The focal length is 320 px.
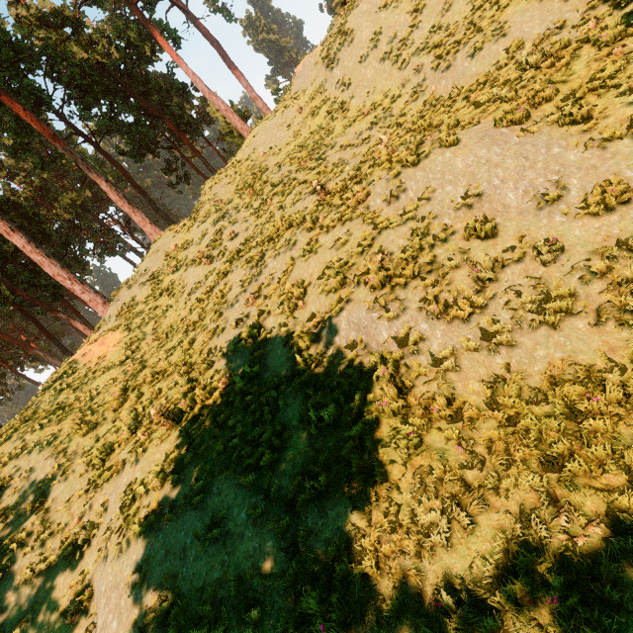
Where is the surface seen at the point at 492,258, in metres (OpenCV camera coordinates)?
(3.43, -1.13, 6.19)

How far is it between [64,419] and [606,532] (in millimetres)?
15627

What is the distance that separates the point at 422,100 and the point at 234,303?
11.3 m

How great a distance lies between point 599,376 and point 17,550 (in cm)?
1438

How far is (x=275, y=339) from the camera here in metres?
8.81

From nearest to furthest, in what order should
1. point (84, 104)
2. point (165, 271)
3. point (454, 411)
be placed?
point (454, 411), point (165, 271), point (84, 104)

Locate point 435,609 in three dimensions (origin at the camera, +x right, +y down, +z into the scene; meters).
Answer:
(1.43, 3.52, 3.80)

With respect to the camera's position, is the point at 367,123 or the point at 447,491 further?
the point at 367,123

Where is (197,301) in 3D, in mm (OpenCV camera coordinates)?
(-5325, -685, 14141)

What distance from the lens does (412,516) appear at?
174 inches

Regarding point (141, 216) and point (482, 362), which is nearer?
point (482, 362)

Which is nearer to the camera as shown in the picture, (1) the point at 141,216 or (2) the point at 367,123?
(2) the point at 367,123

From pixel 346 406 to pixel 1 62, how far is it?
84.7 ft

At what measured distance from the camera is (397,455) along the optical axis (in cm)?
514

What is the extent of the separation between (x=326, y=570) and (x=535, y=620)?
2485 millimetres

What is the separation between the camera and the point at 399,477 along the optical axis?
491 cm

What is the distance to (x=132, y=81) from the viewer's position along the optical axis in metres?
35.6

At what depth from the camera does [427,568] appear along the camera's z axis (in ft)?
13.4

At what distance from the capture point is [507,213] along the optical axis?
679 centimetres

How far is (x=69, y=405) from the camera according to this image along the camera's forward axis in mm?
12719

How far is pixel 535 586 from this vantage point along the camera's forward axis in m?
3.51

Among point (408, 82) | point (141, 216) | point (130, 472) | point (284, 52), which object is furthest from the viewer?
point (284, 52)

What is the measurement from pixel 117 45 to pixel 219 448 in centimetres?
4159
